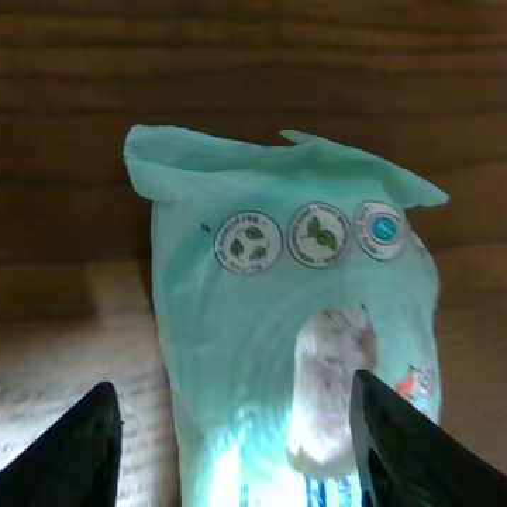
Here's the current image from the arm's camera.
Compute the x-y correction (tool frame, no approach) needed to point the gripper at the teal packet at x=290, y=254.

right by 14 mm / up by 30 mm

So how far away from us is the teal packet in this picture?

96 mm

